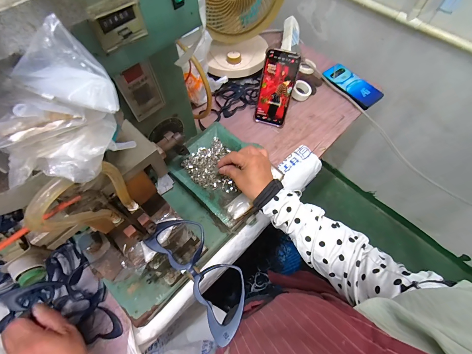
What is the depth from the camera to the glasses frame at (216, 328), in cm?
26.4
